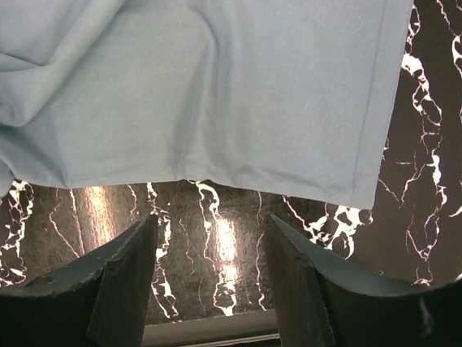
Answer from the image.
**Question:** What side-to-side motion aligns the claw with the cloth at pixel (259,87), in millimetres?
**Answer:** Right: 46 millimetres.

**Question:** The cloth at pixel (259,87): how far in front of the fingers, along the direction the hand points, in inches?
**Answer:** ~6.9 inches.

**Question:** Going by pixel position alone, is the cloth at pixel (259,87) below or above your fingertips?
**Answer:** Above.

